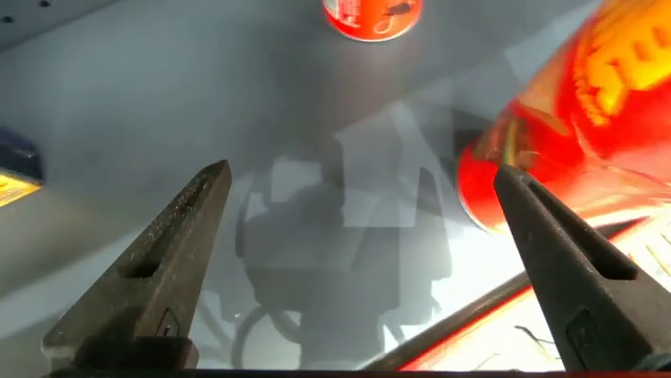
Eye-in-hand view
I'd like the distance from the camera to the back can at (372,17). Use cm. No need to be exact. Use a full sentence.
From the viewpoint of this photo, the back can at (372,17) is 20 cm away.
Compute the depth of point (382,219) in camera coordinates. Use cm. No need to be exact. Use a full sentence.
Point (382,219) is at a depth of 19 cm.
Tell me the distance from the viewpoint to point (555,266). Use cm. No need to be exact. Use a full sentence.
Looking through the camera, point (555,266) is about 9 cm away.
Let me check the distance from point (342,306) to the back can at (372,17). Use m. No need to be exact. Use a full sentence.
The Euclidean distance from point (342,306) to the back can at (372,17) measures 0.17 m.
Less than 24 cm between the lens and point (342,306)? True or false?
True.
